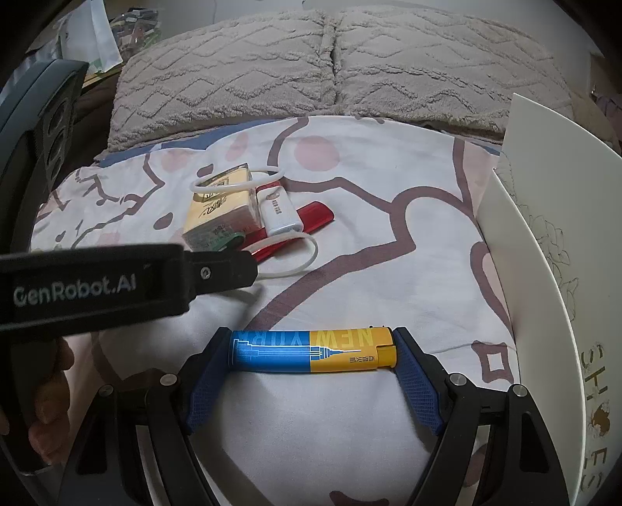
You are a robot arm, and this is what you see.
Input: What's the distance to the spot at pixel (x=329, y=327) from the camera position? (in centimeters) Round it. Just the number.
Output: 11
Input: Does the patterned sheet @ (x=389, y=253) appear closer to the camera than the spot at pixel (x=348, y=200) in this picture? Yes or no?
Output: yes
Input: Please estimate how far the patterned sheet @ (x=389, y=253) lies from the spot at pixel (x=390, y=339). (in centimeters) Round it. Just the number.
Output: 6
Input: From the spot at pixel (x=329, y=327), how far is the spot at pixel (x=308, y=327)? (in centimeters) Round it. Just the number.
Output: 1
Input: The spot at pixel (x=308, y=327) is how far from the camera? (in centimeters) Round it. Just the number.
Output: 11
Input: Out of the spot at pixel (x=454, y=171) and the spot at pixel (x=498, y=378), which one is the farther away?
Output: spot at pixel (x=454, y=171)
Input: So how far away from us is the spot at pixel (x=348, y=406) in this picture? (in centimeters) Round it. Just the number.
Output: 9
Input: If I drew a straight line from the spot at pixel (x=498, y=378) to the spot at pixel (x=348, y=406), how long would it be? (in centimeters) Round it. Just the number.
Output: 8
